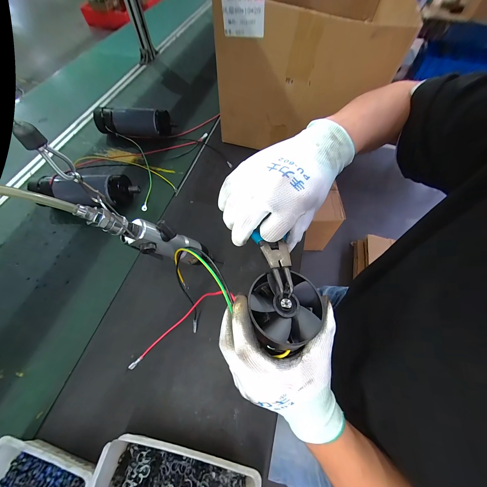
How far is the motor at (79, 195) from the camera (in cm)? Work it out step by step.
Edges: (27, 189), (140, 189)
True size ≈ 27.0 cm
Apparent size = 140 - 27 = 113 px
Focal length ≈ 210 px
Distance = focal length * true size / apparent size = 210 * 27.0 / 113 = 50.2 cm
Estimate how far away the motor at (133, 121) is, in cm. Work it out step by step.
Edges: (94, 122), (172, 124)
True size ≈ 23.9 cm
Apparent size = sqrt((172 - 94)^2 + (124 - 122)^2) = 78 px
Distance = focal length * true size / apparent size = 210 * 23.9 / 78 = 64.3 cm
